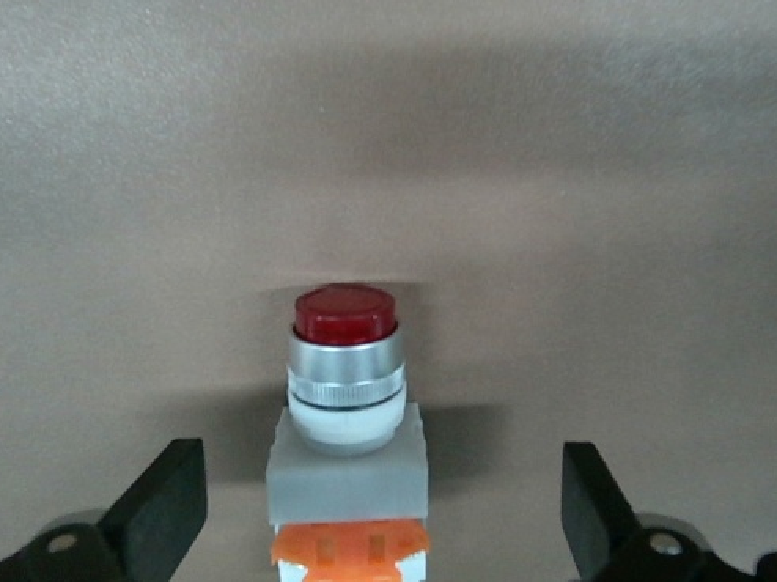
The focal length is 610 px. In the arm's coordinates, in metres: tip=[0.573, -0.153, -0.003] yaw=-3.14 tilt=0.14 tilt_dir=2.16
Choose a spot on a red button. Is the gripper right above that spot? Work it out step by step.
Red button: pixel (346, 452)
Spot straight below the gripper: (383, 476)
Error right in the picture ≈ -0.008 m
Error up in the picture ≈ 0.021 m
Picture right, in the arm's axes = (cos(yaw), sin(yaw)) = (cos(-3.14), sin(-3.14)) = (-1.000, -0.002)
Picture up, in the arm's axes = (-sin(yaw), cos(yaw)) = (0.002, -1.000)
Move = error right · picture right + error up · picture up = -0.008 · (-1.000, -0.002) + 0.021 · (0.002, -1.000) = (0.008, -0.021) m
Goal = tip + move = (0.573, -0.153) + (0.008, -0.021) = (0.581, -0.174) m
Distance to move = √(0.008² + (-0.021)²) = 0.022 m
Lined up (within 0.02 m)? 0.022 ≥ 0.02, so no
